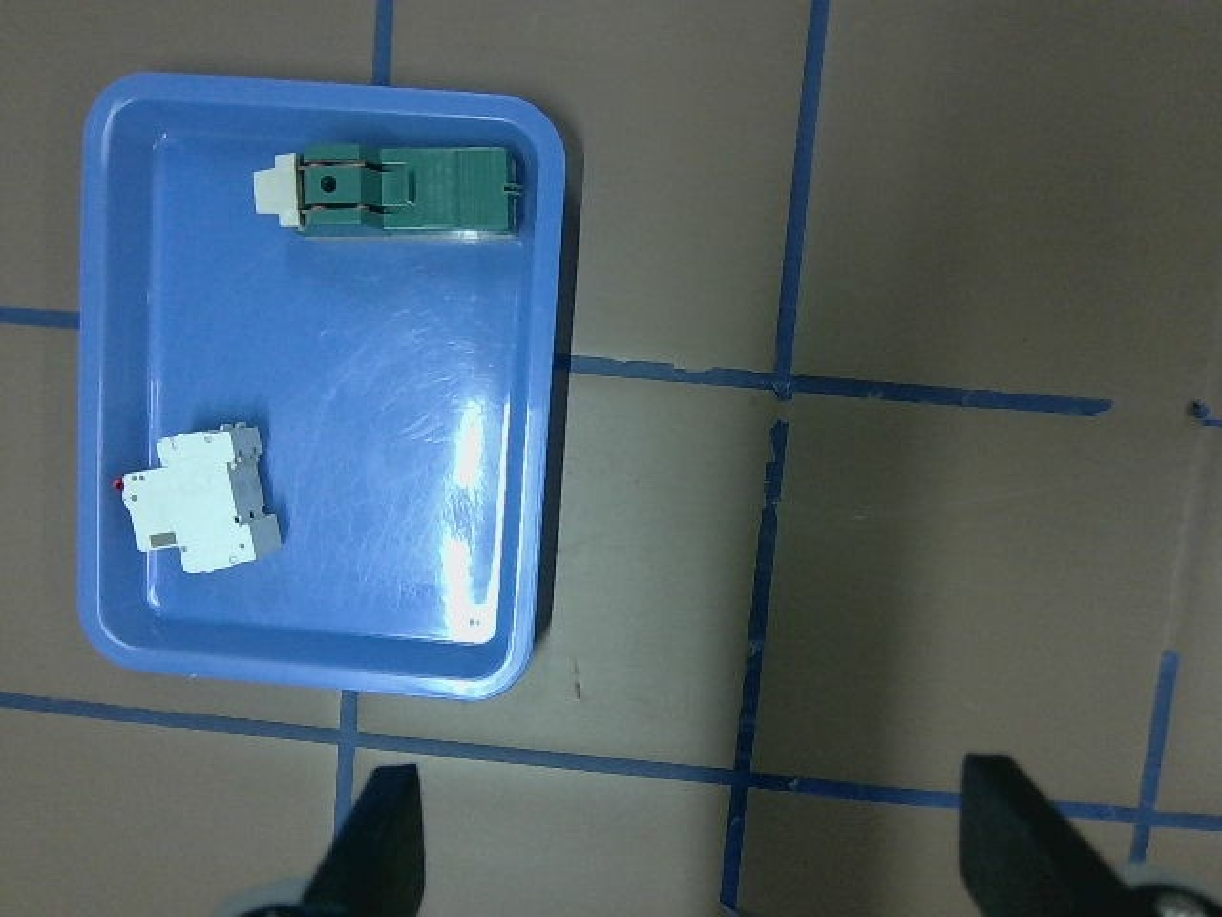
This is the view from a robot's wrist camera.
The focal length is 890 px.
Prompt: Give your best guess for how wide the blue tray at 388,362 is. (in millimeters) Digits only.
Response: 261

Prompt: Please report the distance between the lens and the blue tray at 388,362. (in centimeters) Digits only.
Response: 51.3

